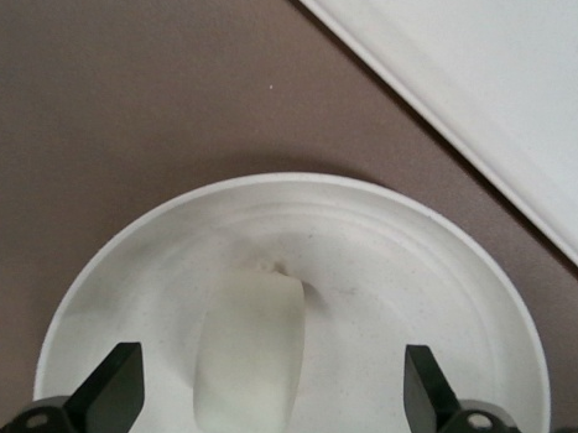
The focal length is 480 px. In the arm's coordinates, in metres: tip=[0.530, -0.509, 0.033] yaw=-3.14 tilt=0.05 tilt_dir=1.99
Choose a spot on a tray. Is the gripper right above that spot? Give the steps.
Tray: at (547, 55)
Spot straight below the gripper: (273, 375)
Gap right in the image ≈ 0.105 m
Gap up in the image ≈ 0.110 m
Image right, in the arm's axes = (cos(yaw), sin(yaw)) = (cos(-3.14), sin(-3.14)) = (-1.000, -0.002)
Image up, in the arm's axes = (-sin(yaw), cos(yaw)) = (0.002, -1.000)
Move = gap right · image right + gap up · image up = 0.105 · (-1.000, -0.002) + 0.110 · (0.002, -1.000) = (-0.105, -0.110) m
New position = tip + move = (0.530, -0.509) + (-0.105, -0.110) = (0.425, -0.619) m
Distance to move = √((-0.105)² + (-0.110)²) = 0.152 m
Lined up (within 0.02 m)? 0.152 ≥ 0.02, so no
